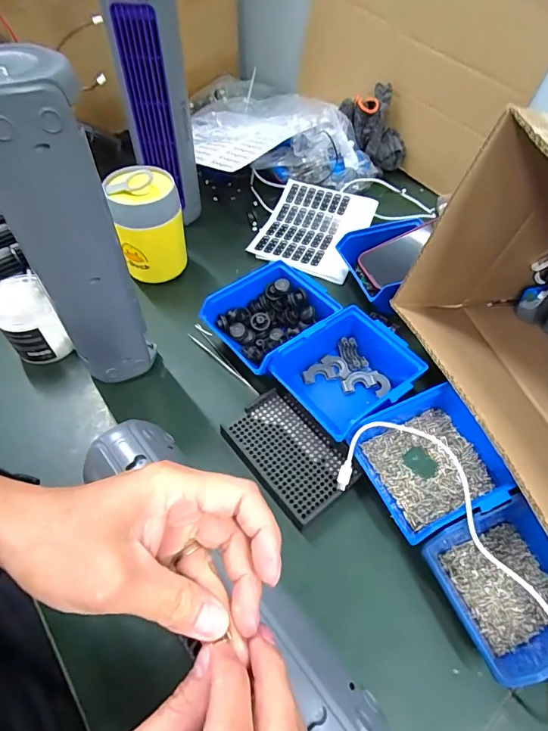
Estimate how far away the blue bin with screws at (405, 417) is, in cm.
41.3
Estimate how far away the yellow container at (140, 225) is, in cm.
57.9
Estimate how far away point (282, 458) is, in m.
0.428
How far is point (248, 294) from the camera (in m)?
0.489
